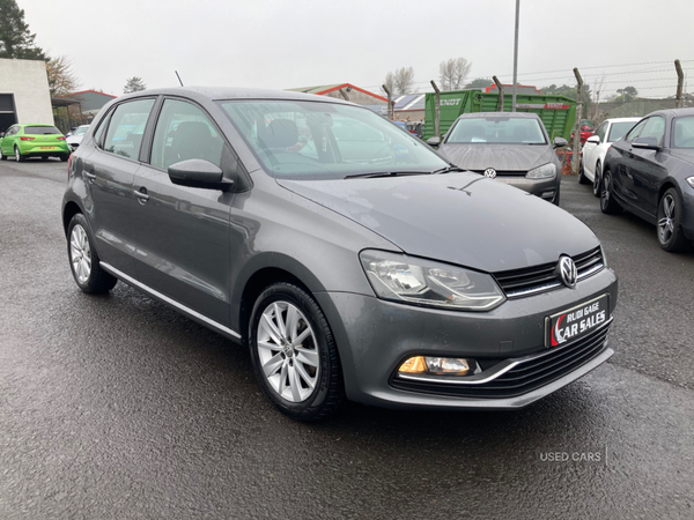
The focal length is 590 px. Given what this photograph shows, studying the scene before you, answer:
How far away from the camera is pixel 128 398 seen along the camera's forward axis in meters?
3.20

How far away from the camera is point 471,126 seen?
362 inches

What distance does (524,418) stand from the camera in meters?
2.95

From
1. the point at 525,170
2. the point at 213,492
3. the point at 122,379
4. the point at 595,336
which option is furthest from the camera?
the point at 525,170

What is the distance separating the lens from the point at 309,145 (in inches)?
136

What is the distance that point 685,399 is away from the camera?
3125mm

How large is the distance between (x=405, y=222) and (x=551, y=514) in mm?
1326

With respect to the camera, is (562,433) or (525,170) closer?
(562,433)

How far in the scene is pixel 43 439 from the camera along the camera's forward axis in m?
2.79

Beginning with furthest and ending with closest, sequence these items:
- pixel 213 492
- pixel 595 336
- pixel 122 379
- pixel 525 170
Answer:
pixel 525 170 > pixel 122 379 > pixel 595 336 > pixel 213 492

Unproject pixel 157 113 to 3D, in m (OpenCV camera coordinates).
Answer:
(-1.25, -0.96, 3.87)

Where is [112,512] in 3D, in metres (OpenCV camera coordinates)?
(-0.91, 0.98, 2.27)

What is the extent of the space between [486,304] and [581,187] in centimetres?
1112

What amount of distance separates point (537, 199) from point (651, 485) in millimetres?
1615

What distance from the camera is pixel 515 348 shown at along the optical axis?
2.44m

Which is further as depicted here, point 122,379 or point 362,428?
point 122,379

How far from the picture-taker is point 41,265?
607 cm

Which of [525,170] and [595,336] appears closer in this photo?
[595,336]

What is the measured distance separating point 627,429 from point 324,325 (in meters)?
1.57

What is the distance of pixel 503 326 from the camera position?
240 cm

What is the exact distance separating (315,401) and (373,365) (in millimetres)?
434

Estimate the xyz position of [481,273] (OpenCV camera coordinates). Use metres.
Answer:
(0.56, 0.06, 2.46)

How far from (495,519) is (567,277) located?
3.62ft
